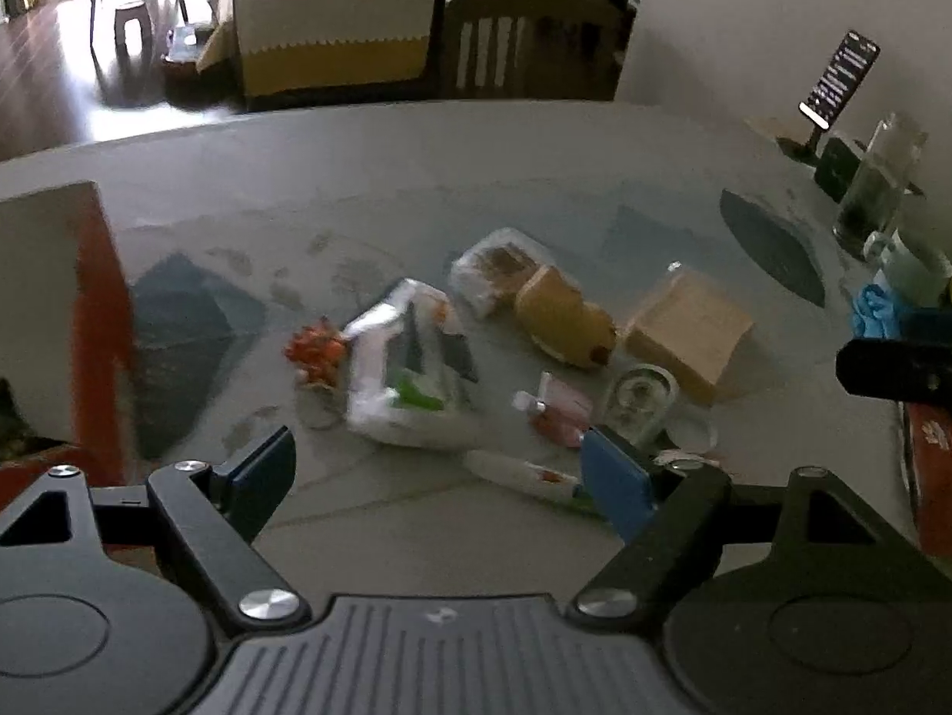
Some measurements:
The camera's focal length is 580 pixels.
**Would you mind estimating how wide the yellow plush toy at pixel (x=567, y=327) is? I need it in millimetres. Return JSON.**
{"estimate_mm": 43}

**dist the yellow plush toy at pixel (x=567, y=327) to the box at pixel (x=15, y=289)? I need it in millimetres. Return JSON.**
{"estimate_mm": 391}

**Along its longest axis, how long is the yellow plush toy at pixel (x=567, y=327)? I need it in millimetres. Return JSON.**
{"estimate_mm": 76}

